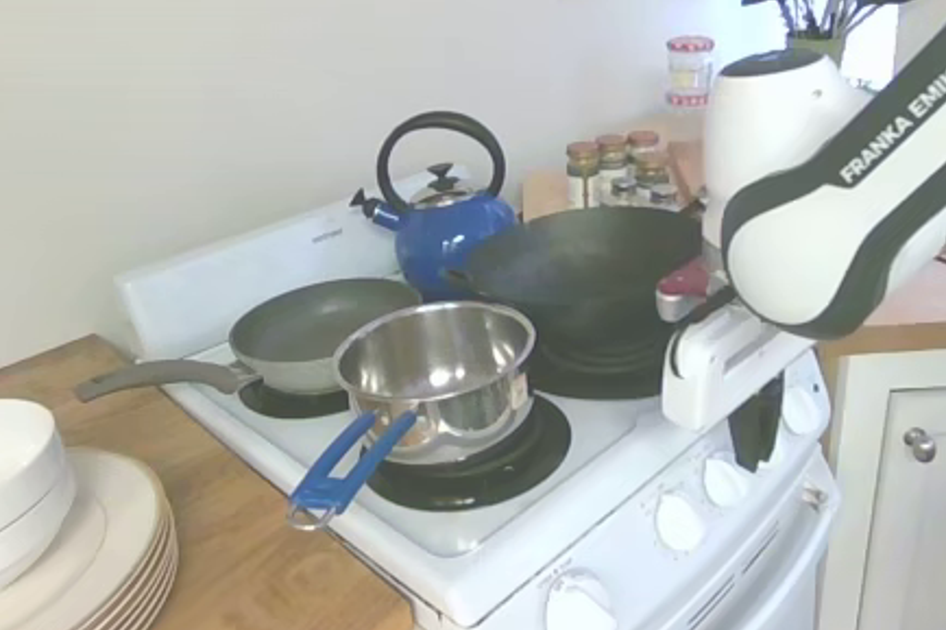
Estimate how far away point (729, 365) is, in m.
0.62
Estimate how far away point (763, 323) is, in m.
0.63
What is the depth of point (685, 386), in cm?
60.7
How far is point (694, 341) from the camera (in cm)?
59.9
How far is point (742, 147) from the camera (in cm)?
56.2
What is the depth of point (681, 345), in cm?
59.3
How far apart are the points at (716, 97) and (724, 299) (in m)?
0.14
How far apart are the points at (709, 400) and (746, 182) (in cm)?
15.9
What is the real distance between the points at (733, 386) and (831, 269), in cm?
20.3
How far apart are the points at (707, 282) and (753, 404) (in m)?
0.11
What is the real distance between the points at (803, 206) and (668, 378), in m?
0.21
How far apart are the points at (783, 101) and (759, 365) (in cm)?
21.1
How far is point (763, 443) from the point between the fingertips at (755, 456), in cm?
2.6
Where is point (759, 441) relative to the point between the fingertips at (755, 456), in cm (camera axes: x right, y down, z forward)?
-0.4, -1.9, -2.7
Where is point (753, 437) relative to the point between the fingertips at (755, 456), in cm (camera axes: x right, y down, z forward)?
-1.0, -2.4, -2.9
